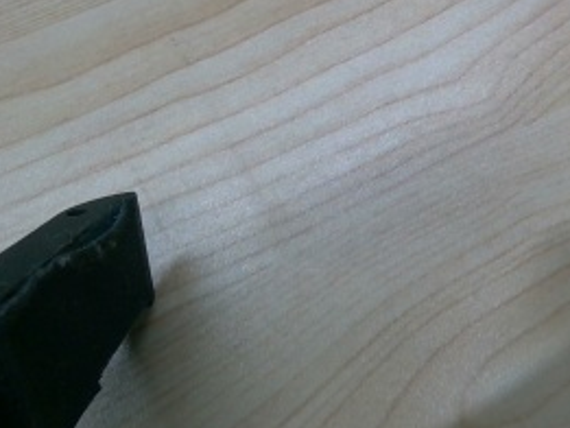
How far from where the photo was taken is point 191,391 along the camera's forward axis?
0.09 m

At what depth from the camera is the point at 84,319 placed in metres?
0.07

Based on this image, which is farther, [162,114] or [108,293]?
[162,114]

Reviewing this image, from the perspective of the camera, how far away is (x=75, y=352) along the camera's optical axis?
0.07 m

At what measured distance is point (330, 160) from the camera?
0.348 feet

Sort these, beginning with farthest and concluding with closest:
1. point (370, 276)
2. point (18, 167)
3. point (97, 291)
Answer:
point (18, 167) → point (370, 276) → point (97, 291)

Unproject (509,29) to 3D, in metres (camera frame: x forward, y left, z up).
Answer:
(0.116, -0.058, 0.048)

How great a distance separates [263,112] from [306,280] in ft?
0.14

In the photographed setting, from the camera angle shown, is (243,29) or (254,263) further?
(243,29)

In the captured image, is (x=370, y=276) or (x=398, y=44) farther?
(x=398, y=44)

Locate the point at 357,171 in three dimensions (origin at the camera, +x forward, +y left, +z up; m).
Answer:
(0.104, -0.016, 0.009)

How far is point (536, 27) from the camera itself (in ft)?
0.38

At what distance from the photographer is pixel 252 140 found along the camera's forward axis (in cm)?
11.0

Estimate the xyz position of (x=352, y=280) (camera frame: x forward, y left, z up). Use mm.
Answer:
(94, -14, -13)

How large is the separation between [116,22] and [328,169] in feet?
0.23

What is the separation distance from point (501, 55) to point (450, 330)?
0.07 metres

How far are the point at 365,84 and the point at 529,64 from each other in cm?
4.1

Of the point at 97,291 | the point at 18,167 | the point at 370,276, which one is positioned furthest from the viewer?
the point at 18,167

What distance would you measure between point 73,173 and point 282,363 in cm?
6.3

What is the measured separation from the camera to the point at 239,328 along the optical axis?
94 mm

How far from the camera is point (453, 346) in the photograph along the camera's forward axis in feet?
0.28

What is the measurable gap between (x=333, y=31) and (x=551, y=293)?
0.08m

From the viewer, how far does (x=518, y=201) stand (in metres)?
0.10
